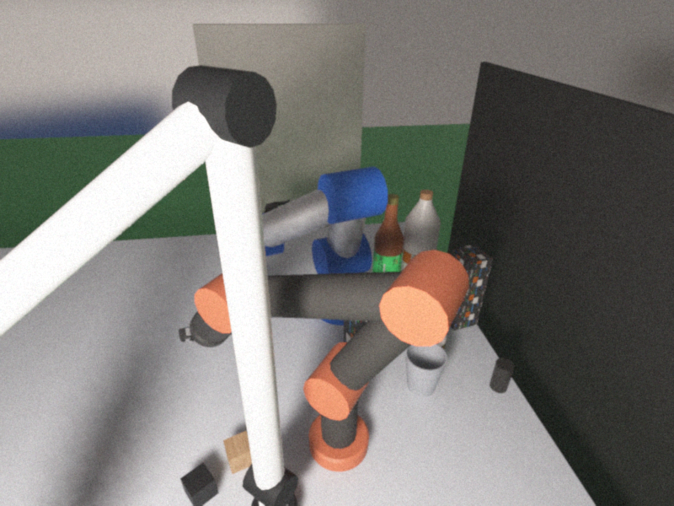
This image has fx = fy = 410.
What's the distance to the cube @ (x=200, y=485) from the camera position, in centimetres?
65.8

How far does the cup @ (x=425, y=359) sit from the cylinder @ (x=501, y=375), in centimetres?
15.6

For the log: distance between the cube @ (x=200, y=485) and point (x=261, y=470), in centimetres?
17.7

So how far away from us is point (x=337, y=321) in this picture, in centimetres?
103.4

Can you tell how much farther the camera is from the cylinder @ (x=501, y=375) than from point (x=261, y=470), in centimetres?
28.9

